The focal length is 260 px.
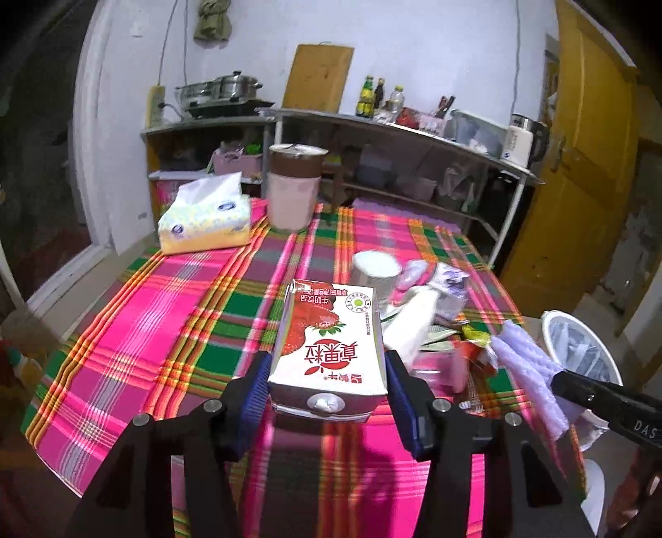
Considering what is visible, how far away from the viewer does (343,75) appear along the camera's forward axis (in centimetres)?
95.4

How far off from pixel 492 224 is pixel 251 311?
49.15 inches

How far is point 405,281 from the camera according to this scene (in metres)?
0.311

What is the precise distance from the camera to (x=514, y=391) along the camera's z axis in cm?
20.6

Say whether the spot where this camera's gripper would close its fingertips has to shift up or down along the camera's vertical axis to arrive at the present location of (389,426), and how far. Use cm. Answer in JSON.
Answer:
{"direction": "down", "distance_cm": 7.3}

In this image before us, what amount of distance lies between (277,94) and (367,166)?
0.649 meters

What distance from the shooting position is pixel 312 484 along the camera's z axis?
13.3 centimetres

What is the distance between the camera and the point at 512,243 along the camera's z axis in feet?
3.247

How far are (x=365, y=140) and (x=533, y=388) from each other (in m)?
1.264

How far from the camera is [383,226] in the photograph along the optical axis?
47.8 cm

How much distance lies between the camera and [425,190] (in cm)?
112.1

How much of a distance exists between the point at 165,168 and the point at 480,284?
1422mm

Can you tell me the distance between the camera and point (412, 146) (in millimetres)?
1150

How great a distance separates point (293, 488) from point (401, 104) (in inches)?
52.24

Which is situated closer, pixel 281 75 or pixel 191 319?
pixel 191 319

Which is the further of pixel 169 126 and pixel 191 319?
pixel 169 126

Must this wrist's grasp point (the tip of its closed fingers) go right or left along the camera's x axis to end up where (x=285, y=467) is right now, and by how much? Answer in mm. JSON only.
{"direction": "left", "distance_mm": 29}

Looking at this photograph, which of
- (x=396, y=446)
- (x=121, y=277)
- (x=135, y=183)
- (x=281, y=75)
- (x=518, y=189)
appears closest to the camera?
(x=396, y=446)

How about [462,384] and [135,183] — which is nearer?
[462,384]

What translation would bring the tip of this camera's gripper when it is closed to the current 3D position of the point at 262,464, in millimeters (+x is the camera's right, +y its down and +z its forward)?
(-44, 84, 9)

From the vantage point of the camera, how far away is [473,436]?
62mm

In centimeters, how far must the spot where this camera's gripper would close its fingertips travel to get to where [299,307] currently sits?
3.0

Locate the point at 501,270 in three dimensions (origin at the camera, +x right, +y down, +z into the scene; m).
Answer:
(0.877, -0.099, 1.073)

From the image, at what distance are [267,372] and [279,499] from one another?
3.94 inches

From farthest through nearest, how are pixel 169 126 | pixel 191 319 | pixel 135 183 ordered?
pixel 135 183, pixel 169 126, pixel 191 319

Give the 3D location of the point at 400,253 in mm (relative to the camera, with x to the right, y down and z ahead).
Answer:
(118, -60, 403)

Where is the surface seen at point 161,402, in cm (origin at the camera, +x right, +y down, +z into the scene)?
(-13.2, 9.0, 15.6)
